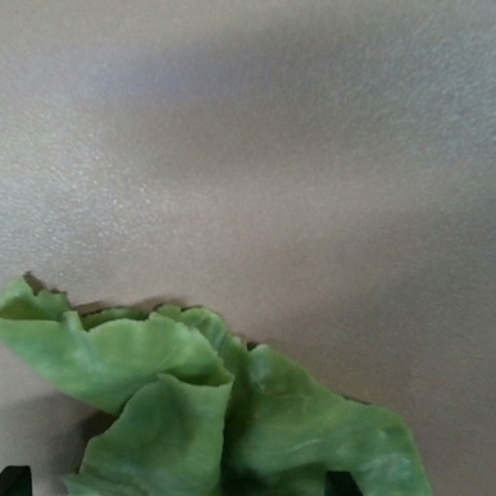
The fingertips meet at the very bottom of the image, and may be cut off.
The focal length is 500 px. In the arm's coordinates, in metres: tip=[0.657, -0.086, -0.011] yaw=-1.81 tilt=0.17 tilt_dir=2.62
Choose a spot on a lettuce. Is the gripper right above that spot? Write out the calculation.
Lettuce: at (206, 462)
Spot straight below the gripper: (179, 494)
Gap right in the image ≈ 0.011 m
Gap up in the image ≈ 0.024 m
Image right, in the arm's axes = (cos(yaw), sin(yaw)) = (cos(-1.81), sin(-1.81)) = (-0.237, -0.972)
Image up, in the arm's axes = (-sin(yaw), cos(yaw)) = (0.972, -0.237)
Move = gap right × image right + gap up × image up = 0.011 × (-0.237, -0.972) + 0.024 × (0.972, -0.237) = (0.021, -0.016) m
New position = tip + move = (0.657, -0.086) + (0.021, -0.016) = (0.678, -0.102) m
Distance to move = √(0.021² + (-0.016)²) = 0.026 m
Lined up (within 0.02 m)? 0.026 ≥ 0.02, so no
